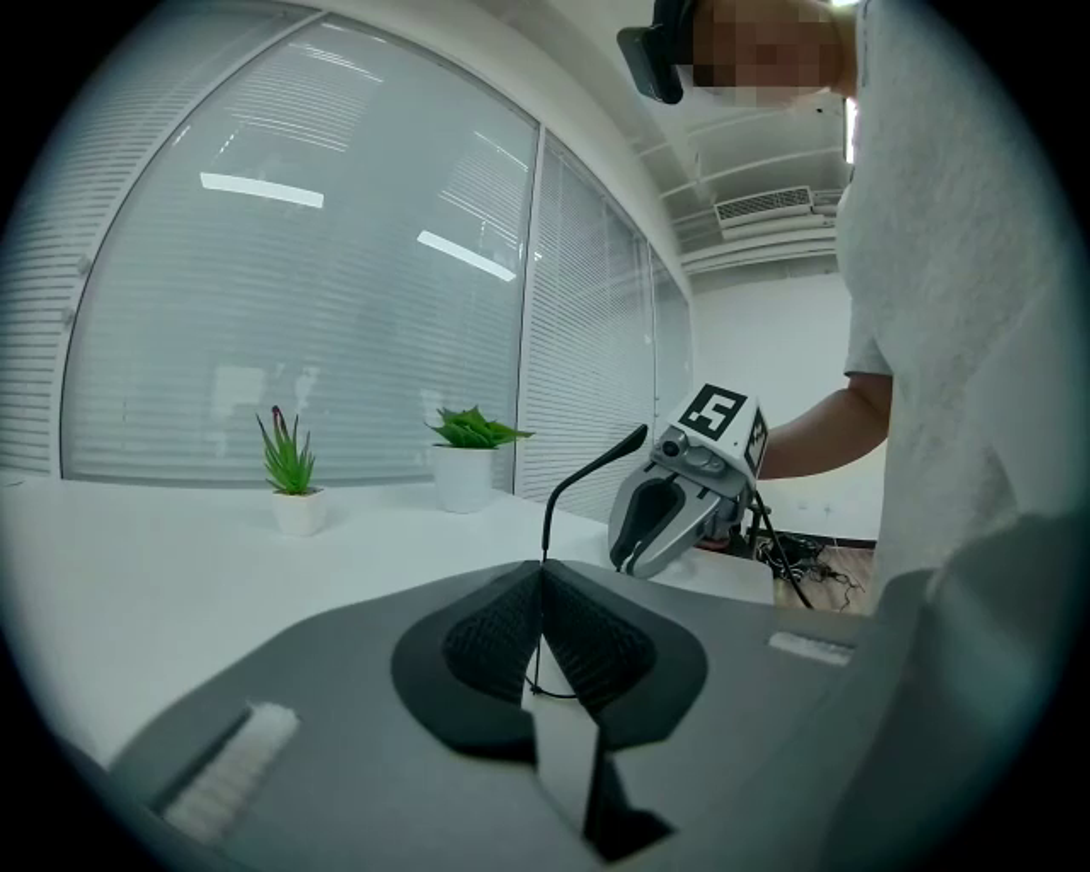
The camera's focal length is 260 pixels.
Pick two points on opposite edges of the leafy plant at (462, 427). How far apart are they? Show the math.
True span ≈ 12.7 cm
Endpoints: (428, 427), (510, 427)
Span in pixels = 510 − 428 = 82 px
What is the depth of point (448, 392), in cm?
59.6
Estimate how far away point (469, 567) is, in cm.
21.4
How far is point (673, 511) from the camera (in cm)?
21.2
